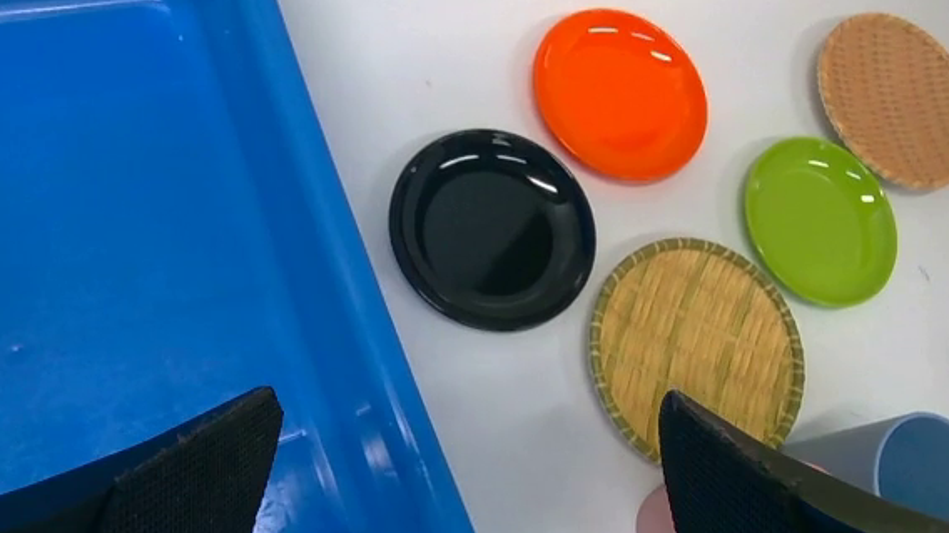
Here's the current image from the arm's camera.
[request] Euclidean distance to the gripper's fingertips: which is smaller, that of the black plate near 493,224 or that of the orange plate near 619,91? Name the object.
[reply] the black plate
[request] To keep away from the cup, should the gripper head left or head right?
[reply] left
[request] If the gripper were moved 6 in forward, would its fingertips pass beyond the cup?
[reply] yes
